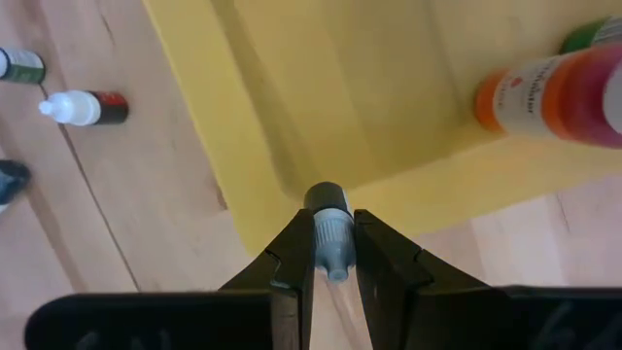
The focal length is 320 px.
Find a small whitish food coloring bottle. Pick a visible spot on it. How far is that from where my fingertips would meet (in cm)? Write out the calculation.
Where the fingertips would meet: at (339, 226), depth ≈ 10.9 cm
Small whitish food coloring bottle: at (22, 67), depth ≈ 17.5 cm
Ahead = object depth - fingertip depth = 17.5 - 10.9 = 6.6 cm
Right of the fingertips ≈ -17.1 cm
Down from the fingertips ≈ -7.7 cm
Straight-line distance = sqrt(ahead^2 + right^2 + down^2) = sqrt(6.6^2 + (-17.1)^2 + (-7.7)^2) = 19.9 cm
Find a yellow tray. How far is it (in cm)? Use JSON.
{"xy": [328, 83], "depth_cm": 17.9}
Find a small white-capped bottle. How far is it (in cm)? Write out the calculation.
Position in the image: (76, 107)
Opposite edges: (39, 108), (127, 108)
Apparent span = 127 - 39 = 88 px
Physical span ≈ 4.6 cm
Depth = focal length * physical span / apparent span = 320 * 4.6 / 88 = 16.7 cm
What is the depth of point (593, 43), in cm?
14.2
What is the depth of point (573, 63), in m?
0.108
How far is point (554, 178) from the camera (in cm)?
17.9
